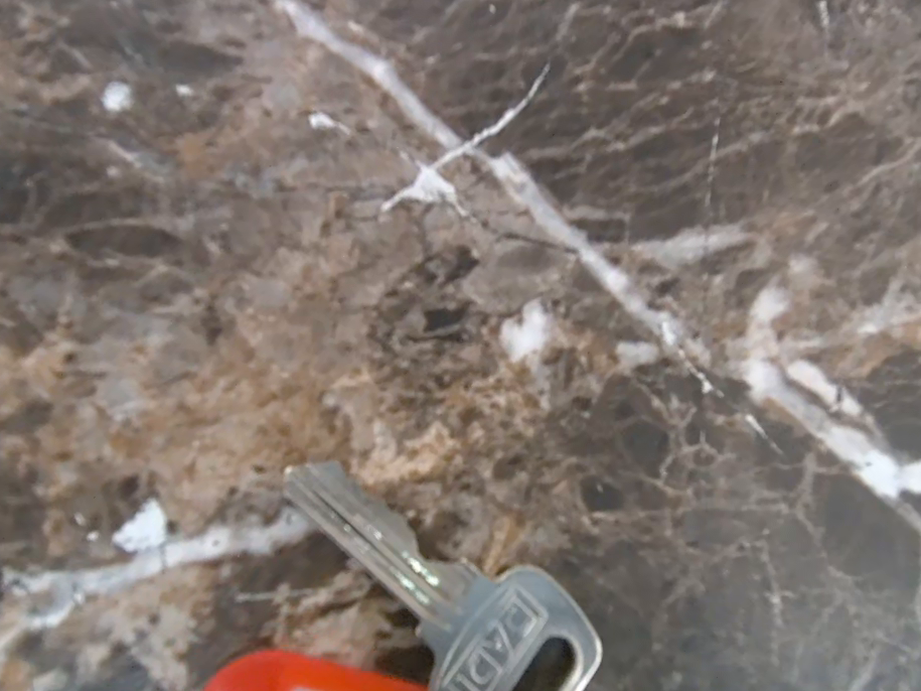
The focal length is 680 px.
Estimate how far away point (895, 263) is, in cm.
11.9
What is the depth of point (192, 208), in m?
0.10
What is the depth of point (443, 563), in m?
0.10
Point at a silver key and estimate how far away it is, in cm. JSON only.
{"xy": [489, 622], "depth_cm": 9.6}
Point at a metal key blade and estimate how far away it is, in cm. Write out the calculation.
Location: (361, 525)
Endpoints: (287, 470), (453, 603)
Size in the image = sqrt((453 - 287)**2 + (603 - 470)**2) = 213 px
Physical size ~ 3.0 cm
Distance = focal length * physical size / size in the image = 680 * 3.0 / 213 = 9.6 cm
